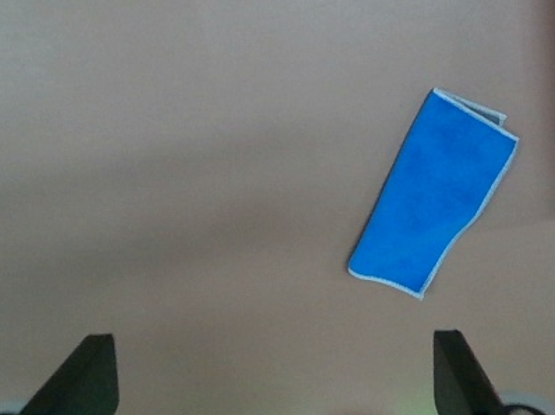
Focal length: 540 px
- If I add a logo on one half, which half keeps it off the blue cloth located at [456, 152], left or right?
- left
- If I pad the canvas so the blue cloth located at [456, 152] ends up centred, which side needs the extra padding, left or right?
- right
